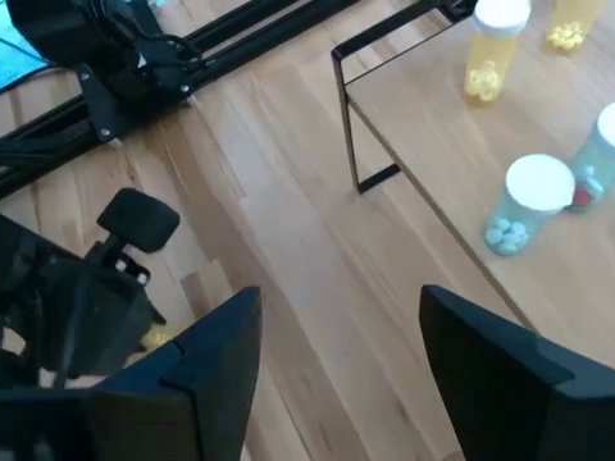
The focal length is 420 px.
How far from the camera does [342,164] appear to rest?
43.2cm

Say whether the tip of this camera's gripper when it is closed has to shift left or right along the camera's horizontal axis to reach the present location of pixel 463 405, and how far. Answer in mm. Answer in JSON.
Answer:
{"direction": "right", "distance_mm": 21}

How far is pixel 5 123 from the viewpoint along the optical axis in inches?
21.69

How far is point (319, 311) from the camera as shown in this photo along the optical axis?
37.6 centimetres

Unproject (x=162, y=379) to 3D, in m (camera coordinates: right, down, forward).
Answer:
(-0.021, 0.022, 0.060)

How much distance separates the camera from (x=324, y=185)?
0.43m

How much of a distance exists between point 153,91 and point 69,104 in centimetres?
12.1

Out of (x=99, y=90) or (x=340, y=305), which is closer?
(x=340, y=305)

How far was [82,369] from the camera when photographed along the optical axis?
23.7cm

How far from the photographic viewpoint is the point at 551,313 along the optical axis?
205mm

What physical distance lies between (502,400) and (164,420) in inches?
2.14

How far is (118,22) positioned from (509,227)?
0.42 metres

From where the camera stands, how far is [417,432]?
324 mm

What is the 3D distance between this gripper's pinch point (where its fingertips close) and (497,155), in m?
0.18

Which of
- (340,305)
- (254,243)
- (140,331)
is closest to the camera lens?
(140,331)

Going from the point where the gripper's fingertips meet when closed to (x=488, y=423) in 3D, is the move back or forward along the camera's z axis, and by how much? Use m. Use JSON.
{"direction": "back", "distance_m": 0.035}

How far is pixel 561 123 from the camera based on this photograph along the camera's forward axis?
243mm

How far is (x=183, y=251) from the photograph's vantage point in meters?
0.43

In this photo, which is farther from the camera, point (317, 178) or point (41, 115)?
point (41, 115)

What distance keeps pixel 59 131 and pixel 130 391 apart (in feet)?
1.86

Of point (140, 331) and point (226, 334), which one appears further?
point (140, 331)

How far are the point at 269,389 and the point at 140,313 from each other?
15.3 centimetres

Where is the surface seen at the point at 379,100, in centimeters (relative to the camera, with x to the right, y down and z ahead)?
(4.8, -8.6, 27.5)

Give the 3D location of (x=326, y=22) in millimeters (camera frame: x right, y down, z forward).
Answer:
(23, -260, 517)

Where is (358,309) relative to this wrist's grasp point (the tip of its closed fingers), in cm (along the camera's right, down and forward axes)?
(3.4, 5.2, 26.1)

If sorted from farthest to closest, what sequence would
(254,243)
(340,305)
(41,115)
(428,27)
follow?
(41,115), (428,27), (254,243), (340,305)

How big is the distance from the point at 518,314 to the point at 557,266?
3.2 centimetres
